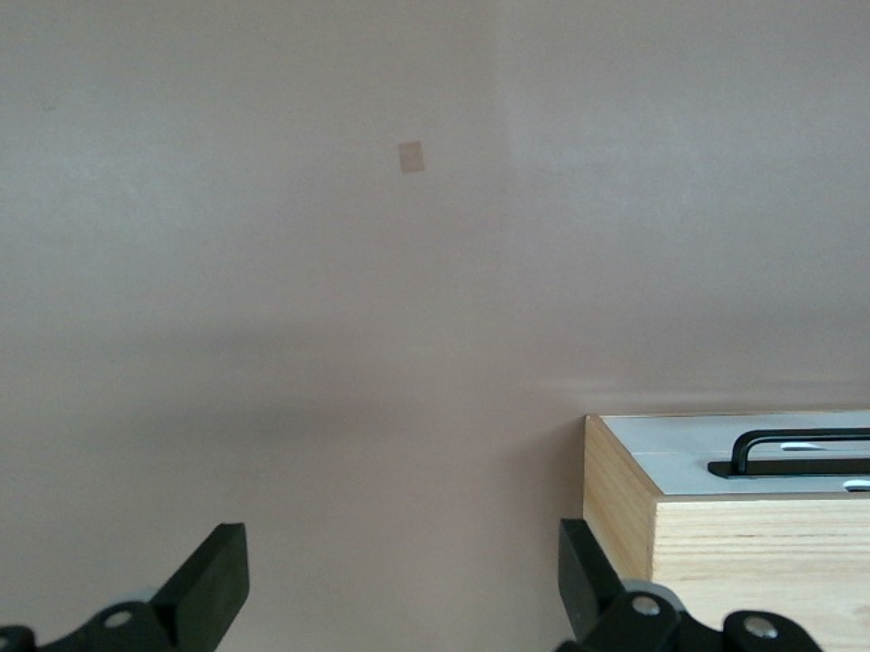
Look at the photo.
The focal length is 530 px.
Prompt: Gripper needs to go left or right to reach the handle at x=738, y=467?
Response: Right.

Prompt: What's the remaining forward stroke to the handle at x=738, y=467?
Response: 0.256 meters.

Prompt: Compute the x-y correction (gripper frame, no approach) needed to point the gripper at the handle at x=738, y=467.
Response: 0.253 meters right / 0.071 meters down.

